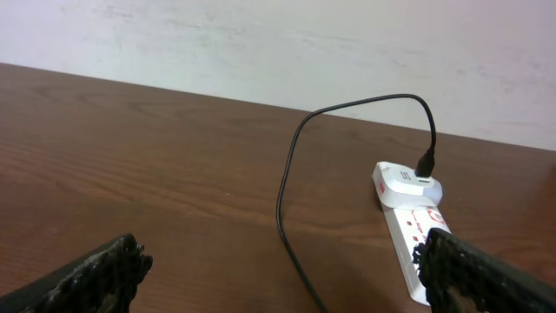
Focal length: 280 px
The white adapter at pixel x=410, y=194 lies roughly 28.3 centimetres from the fingertips.
